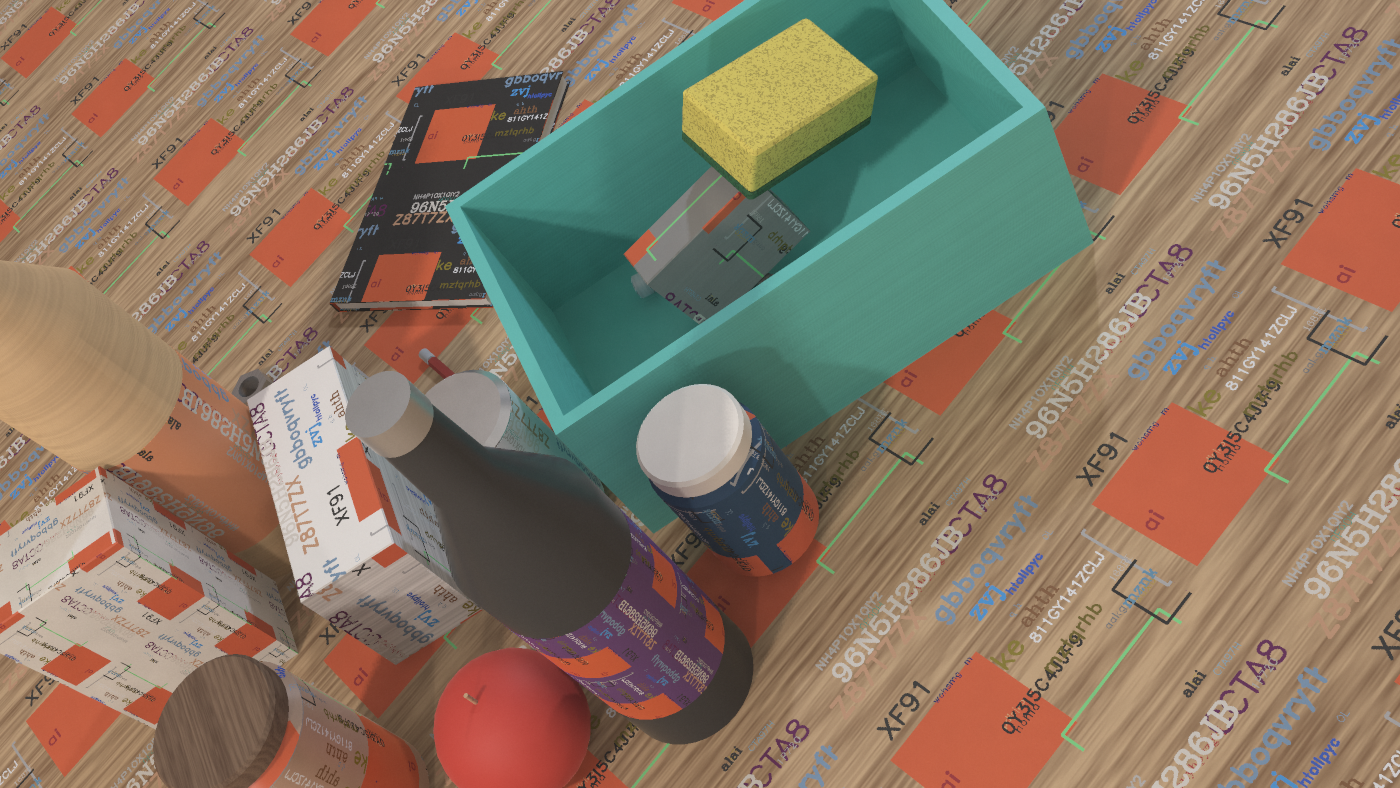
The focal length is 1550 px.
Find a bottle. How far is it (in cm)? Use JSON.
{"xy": [564, 568], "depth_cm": 67.2}
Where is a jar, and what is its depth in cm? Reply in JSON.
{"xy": [727, 480], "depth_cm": 77.3}
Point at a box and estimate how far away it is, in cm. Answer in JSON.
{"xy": [352, 517], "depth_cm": 86.7}
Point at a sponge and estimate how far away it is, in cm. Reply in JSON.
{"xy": [778, 108], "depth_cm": 84.9}
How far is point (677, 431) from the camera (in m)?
0.785
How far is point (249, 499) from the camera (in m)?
0.944
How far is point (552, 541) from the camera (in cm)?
66.7
